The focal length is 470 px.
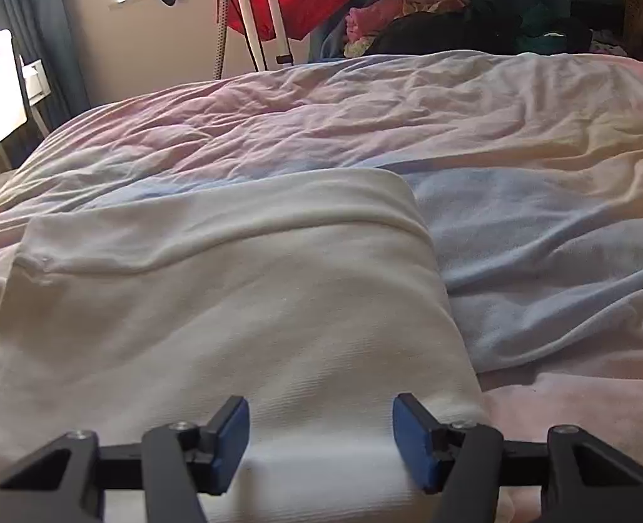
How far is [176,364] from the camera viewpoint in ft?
0.662

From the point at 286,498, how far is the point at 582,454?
0.080 m

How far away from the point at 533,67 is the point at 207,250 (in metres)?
0.574

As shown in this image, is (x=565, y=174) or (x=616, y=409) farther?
(x=565, y=174)

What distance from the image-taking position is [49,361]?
212mm

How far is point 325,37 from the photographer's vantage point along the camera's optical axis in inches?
58.25

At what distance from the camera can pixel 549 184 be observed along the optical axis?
0.369 meters

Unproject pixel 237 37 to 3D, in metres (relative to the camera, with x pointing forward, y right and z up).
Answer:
(1.640, -0.318, 0.867)

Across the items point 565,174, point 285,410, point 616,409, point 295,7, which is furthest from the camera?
point 295,7

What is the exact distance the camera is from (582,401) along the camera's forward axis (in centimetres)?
20.1

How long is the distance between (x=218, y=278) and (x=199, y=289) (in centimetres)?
1.1

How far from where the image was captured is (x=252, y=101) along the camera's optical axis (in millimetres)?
634

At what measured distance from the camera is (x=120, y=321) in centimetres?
23.1

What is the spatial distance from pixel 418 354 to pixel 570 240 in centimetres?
18.7

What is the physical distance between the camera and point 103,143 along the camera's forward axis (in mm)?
613

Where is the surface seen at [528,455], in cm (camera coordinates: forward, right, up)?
(8.4, 4.3, -3.9)

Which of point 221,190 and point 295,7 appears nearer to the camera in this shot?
point 221,190

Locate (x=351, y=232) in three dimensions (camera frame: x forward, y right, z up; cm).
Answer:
(24.6, 1.6, 1.5)

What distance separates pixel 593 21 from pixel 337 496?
75.69 inches

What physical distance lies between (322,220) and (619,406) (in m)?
0.187

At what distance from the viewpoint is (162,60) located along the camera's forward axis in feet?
5.638

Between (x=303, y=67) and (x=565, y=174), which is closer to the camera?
(x=565, y=174)

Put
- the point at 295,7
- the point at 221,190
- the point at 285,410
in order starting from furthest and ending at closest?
the point at 295,7 → the point at 221,190 → the point at 285,410
